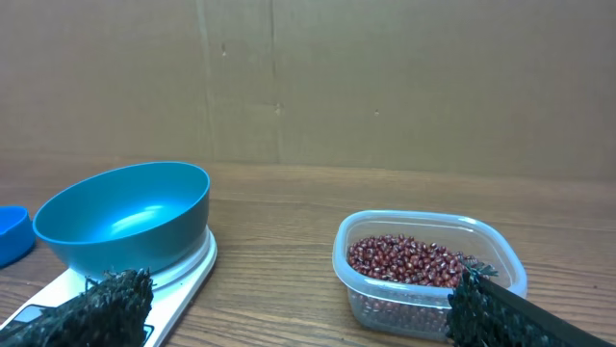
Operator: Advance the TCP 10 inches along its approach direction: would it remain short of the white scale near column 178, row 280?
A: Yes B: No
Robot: B: No
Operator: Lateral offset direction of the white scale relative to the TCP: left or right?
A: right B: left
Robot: B: left
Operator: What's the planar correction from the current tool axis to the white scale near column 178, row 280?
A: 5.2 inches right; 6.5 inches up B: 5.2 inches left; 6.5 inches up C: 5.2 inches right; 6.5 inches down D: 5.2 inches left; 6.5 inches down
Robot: D: 5.2 inches left; 6.5 inches down
